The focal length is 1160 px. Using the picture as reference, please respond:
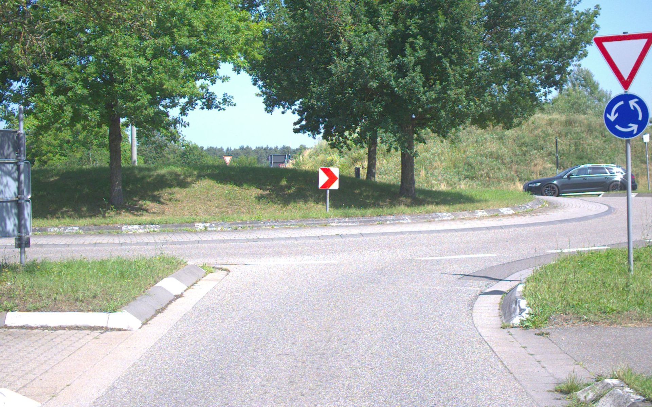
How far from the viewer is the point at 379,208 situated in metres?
30.1

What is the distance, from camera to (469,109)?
28.5m

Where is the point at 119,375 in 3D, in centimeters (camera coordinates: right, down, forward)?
(-157, 135, 896)

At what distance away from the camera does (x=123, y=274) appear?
1481cm

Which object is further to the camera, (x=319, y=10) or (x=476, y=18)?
(x=319, y=10)

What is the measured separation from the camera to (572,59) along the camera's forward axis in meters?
31.0

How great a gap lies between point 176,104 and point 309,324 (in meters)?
16.2

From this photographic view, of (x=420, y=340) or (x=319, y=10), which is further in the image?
(x=319, y=10)

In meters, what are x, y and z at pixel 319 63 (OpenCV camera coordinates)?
(-0.12, -3.41, 29.47)

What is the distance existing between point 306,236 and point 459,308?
10.5 meters

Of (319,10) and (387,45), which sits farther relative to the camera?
(319,10)

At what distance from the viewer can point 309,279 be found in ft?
53.3

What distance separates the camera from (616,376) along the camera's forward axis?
8884 mm

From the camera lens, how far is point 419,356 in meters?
9.91

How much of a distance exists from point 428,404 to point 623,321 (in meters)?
4.40

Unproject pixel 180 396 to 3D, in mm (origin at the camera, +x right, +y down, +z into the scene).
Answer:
(-1013, 1382, 8194)

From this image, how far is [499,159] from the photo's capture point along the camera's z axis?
62.4 meters

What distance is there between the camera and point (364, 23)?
2923cm

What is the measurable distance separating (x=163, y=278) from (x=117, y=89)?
11.4m

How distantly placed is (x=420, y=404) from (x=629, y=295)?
229 inches

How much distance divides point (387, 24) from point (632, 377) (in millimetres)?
22648

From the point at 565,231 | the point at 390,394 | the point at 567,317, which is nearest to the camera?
the point at 390,394

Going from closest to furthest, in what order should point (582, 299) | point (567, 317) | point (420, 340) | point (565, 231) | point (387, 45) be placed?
1. point (420, 340)
2. point (567, 317)
3. point (582, 299)
4. point (565, 231)
5. point (387, 45)
